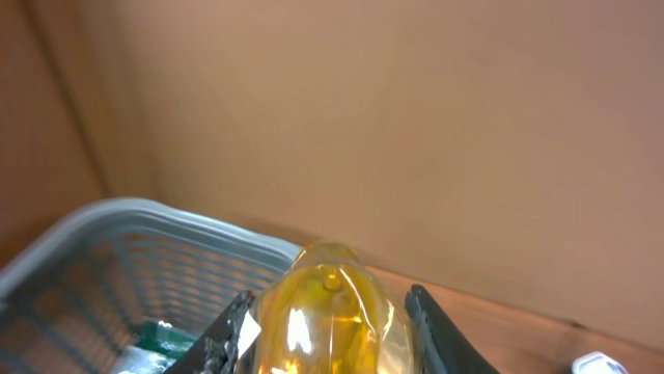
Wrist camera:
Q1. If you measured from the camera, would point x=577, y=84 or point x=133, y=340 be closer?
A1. Point x=577, y=84.

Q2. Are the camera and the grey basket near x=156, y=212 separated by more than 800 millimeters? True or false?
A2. False.

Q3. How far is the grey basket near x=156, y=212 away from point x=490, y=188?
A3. 468 millimeters.

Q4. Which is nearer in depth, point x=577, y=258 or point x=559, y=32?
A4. Point x=559, y=32.

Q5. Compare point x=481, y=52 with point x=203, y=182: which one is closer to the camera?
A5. Point x=481, y=52.

